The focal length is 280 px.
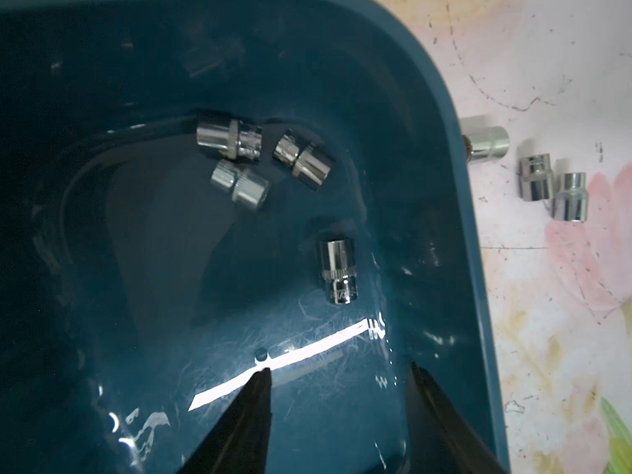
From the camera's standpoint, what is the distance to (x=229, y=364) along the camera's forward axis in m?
0.145

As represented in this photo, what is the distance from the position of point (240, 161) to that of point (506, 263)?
171 millimetres

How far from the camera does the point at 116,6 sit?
2.70 inches

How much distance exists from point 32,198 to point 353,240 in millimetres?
132

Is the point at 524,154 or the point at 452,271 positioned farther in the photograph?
the point at 524,154

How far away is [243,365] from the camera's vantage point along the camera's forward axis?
146mm

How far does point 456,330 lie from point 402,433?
0.096 m

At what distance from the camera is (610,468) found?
21.6 cm

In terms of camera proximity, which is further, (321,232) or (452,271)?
(321,232)

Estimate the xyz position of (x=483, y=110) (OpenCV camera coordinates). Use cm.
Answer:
(10.1, -7.1, 15.9)

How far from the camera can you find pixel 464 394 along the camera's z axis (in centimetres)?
11.0

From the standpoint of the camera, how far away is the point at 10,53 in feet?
0.243

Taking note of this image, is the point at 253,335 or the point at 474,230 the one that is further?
the point at 253,335

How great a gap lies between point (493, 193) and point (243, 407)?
171mm

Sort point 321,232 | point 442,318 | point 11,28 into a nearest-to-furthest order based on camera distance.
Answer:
point 11,28 → point 442,318 → point 321,232

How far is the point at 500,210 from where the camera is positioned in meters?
0.169

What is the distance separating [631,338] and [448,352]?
21.8 centimetres

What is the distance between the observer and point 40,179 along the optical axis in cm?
11.6

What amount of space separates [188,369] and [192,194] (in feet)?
0.253

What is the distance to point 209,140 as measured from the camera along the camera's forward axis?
11.9 cm

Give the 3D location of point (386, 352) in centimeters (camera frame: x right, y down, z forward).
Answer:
(4.0, 6.0, 15.8)

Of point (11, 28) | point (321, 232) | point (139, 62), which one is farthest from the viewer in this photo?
point (321, 232)

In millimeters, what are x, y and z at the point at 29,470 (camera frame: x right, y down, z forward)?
(-95, 73, 106)
